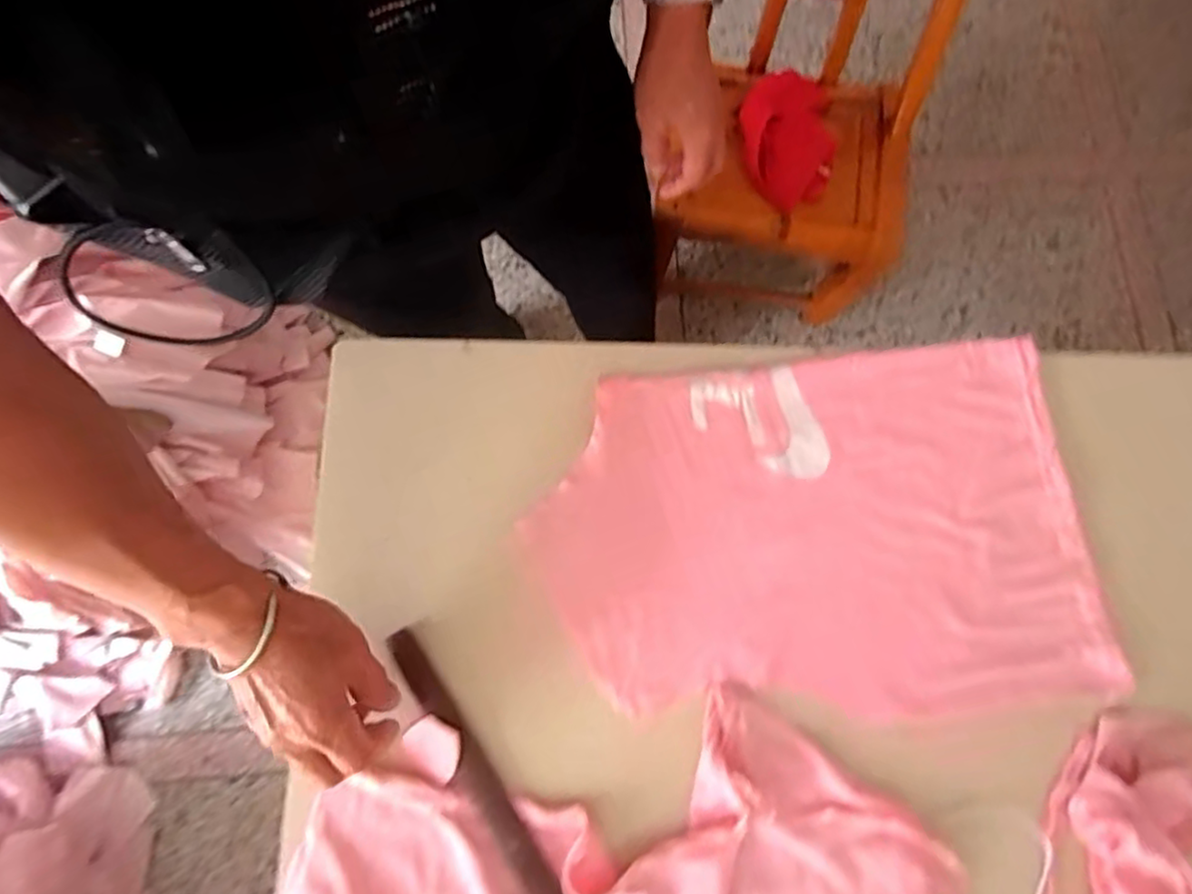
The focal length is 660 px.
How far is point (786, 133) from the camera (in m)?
0.92
